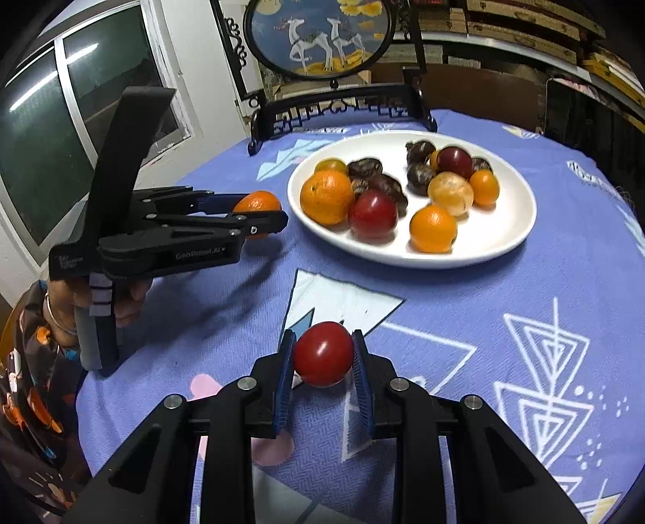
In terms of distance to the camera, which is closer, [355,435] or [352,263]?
[355,435]

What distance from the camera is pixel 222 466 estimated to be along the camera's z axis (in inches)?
1.66

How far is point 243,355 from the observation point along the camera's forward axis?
159 millimetres

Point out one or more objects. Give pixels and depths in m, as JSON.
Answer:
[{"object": "plate", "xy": [508, 226], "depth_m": 0.176}, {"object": "red cherry tomato", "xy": [323, 354], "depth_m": 0.101}]

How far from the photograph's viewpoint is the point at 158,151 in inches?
39.61

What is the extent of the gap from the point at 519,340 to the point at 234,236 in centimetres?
19.3

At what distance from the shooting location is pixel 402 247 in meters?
0.190

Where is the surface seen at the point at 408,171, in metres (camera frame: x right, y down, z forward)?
(0.088, -0.108, 0.235)

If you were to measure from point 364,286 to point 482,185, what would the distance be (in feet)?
0.498

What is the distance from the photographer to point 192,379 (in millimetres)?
150

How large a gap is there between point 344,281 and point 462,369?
10.6 cm

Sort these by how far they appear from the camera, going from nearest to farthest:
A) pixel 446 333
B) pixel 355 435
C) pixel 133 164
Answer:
pixel 133 164, pixel 355 435, pixel 446 333

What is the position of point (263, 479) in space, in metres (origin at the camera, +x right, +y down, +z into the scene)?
(-0.034, 0.114, 0.100)

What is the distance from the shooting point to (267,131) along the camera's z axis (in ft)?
1.607

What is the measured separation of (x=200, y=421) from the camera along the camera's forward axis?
62 millimetres

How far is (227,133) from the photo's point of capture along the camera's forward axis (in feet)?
4.005

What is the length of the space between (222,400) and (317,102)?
55.1 centimetres

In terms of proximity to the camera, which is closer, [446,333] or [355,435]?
[355,435]
